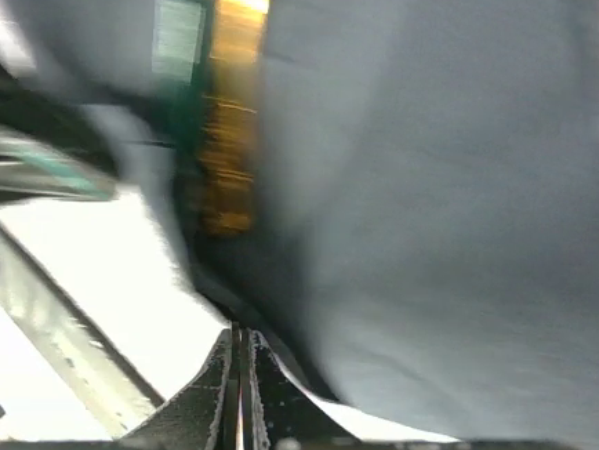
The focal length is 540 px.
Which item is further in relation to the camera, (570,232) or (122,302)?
(122,302)

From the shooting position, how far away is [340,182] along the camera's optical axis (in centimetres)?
14.0

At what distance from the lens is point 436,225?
0.418ft

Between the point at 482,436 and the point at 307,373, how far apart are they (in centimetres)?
5.8

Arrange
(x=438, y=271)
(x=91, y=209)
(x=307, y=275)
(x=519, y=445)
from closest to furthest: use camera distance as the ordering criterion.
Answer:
(x=519, y=445) < (x=438, y=271) < (x=307, y=275) < (x=91, y=209)

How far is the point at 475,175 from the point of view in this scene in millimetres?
116

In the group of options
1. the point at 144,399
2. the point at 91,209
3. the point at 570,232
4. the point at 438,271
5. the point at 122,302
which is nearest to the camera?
the point at 570,232

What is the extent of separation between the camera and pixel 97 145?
0.19 m

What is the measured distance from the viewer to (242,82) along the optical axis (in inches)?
5.64

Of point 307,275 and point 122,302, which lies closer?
point 307,275

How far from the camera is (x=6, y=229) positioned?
1.140 ft

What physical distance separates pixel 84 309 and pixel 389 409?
0.721 feet

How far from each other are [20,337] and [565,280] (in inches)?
18.28

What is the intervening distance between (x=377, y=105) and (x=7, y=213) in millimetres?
290

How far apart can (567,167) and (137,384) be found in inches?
10.86

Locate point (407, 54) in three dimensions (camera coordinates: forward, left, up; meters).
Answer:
(0.114, -0.022, 0.034)

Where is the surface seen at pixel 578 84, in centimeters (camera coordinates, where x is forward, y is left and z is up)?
(9.7, -4.7, 2.3)

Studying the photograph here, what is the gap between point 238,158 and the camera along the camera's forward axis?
15.6 cm

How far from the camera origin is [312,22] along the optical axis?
0.408 feet

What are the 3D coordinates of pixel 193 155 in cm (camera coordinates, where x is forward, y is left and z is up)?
(16.1, 3.2, 2.1)

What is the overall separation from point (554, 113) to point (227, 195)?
9.3cm

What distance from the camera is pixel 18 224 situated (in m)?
0.33

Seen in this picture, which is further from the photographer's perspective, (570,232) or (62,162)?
(62,162)
